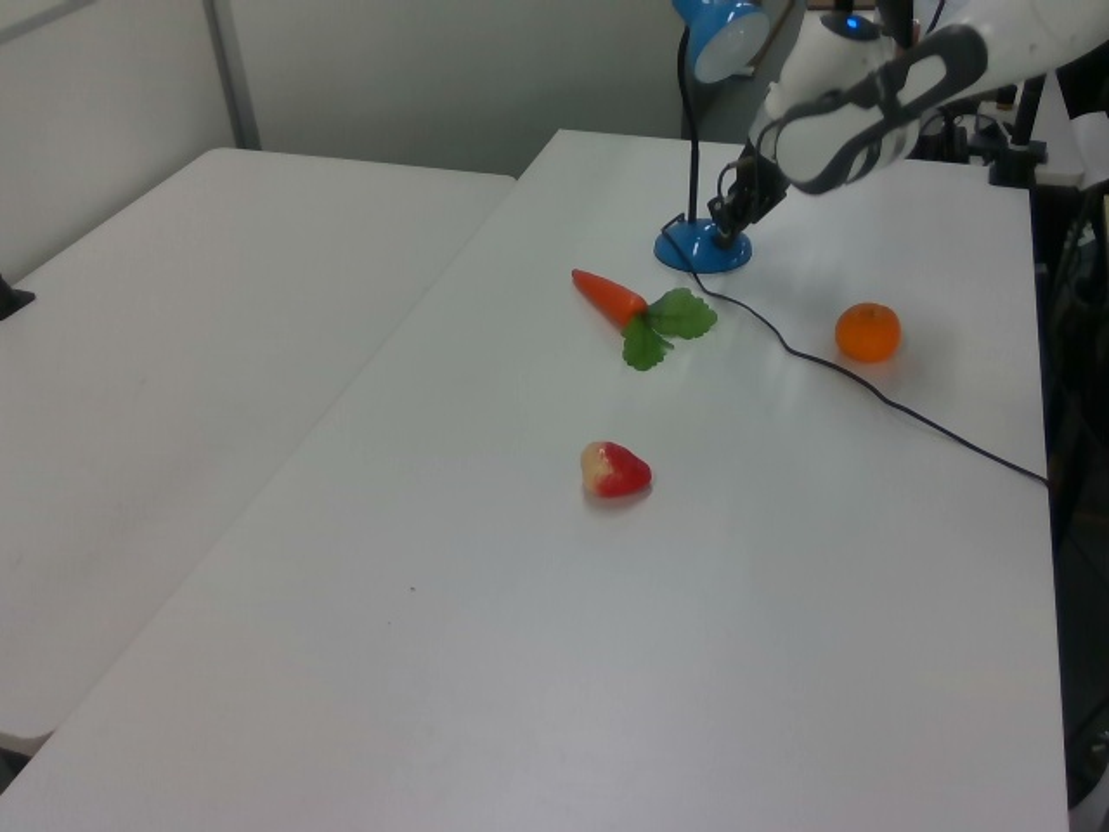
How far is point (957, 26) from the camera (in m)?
0.983
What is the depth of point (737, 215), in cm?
137.9
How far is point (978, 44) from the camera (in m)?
0.972
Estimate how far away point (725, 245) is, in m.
1.427
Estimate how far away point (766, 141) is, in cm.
125.8
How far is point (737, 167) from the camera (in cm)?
132.5
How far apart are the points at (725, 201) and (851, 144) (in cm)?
27.1
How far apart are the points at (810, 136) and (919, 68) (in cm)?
13.1
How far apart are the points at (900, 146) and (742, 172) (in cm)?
21.4
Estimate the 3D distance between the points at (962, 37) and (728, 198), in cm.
40.1
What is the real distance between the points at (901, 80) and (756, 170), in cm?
28.8
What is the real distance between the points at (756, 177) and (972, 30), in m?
0.362
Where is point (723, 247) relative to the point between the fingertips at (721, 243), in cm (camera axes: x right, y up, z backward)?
0.1, -0.7, 1.2
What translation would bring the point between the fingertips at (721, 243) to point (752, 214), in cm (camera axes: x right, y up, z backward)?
3.1, 2.9, 5.9
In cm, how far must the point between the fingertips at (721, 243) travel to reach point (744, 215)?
8.2
